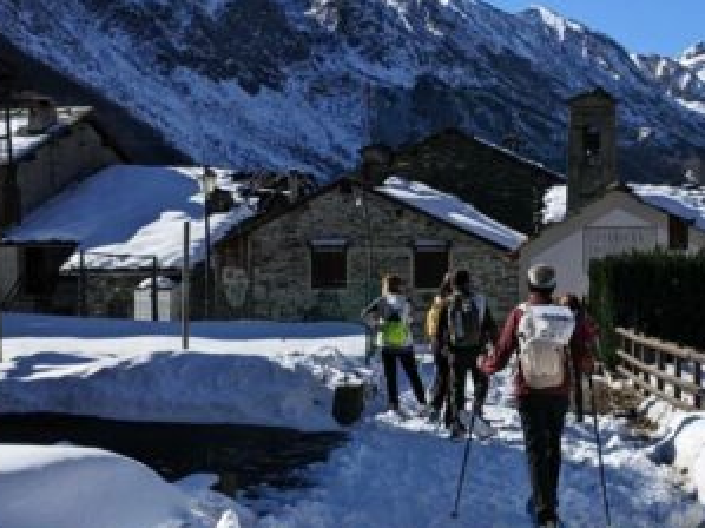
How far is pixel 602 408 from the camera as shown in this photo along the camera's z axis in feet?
47.7

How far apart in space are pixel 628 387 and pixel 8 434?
34.4 feet

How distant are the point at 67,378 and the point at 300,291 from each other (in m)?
21.8

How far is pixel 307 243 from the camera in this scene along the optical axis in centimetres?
3445

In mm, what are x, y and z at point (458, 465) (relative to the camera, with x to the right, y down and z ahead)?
(926, 1763, 9423)

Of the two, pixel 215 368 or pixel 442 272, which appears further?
pixel 442 272

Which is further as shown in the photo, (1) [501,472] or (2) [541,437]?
(1) [501,472]

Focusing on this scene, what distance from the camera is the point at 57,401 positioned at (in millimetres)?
12374

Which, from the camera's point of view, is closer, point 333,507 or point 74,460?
point 74,460

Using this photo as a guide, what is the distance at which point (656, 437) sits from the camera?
11786 mm

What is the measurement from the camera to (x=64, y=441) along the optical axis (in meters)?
9.80

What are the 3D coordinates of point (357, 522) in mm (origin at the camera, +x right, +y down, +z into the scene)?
(33, 1755, 7382)

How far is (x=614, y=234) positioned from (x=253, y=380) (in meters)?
21.8

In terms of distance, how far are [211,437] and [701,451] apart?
15.5 feet

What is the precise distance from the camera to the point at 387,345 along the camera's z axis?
12.0m

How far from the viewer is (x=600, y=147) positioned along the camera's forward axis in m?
36.7

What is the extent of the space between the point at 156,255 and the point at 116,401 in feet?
76.7

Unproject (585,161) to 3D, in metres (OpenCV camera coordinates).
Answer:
(7.94, -3.51, 36.64)

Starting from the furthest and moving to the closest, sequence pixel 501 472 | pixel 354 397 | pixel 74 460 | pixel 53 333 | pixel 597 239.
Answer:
pixel 597 239
pixel 53 333
pixel 354 397
pixel 501 472
pixel 74 460

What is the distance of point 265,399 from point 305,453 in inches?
101

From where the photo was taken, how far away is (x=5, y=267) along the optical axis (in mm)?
37816

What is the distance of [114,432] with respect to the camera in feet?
35.4

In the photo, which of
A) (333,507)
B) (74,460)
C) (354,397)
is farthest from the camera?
(354,397)
